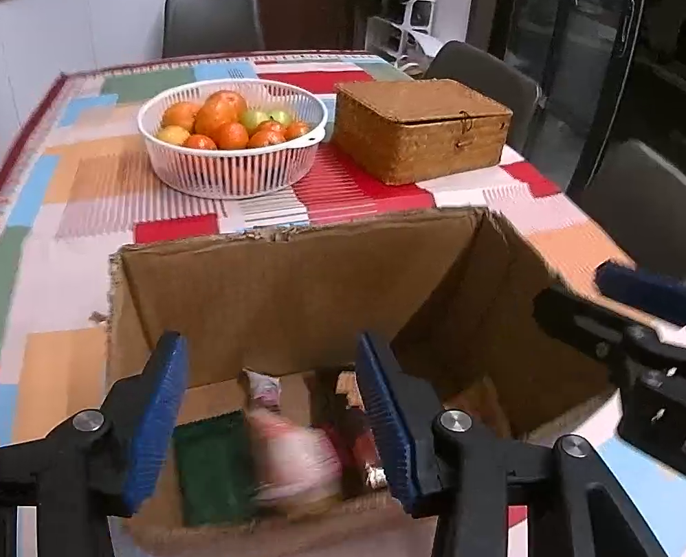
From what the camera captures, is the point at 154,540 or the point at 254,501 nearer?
the point at 154,540

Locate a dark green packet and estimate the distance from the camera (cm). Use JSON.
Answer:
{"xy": [212, 468], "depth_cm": 24.5}

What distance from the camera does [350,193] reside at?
0.525 m

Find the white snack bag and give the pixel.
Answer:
(291, 461)

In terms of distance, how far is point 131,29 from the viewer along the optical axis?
4.577 feet

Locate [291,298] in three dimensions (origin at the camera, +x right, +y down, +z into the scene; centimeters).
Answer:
(-3.1, 1.2, 25.6)

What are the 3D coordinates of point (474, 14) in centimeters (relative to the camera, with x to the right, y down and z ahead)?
(65.5, -116.5, 159.5)

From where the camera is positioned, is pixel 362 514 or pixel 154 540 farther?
pixel 362 514

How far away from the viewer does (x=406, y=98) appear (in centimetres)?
55.5

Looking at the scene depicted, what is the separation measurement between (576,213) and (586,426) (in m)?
0.359

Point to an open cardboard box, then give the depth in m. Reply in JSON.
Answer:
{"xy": [311, 290], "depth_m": 0.258}

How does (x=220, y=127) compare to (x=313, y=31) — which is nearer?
(x=220, y=127)

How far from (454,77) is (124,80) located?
76.0 cm

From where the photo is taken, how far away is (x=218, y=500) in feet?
0.757

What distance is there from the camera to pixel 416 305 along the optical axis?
1.012ft

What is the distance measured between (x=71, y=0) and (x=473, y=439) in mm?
1962

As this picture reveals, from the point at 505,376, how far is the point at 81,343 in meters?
0.338

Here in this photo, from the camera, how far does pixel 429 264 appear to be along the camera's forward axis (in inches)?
11.02

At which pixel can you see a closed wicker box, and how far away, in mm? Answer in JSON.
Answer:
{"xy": [421, 128], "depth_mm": 508}

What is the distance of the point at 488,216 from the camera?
0.262 meters

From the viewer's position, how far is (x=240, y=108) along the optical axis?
1.878 ft
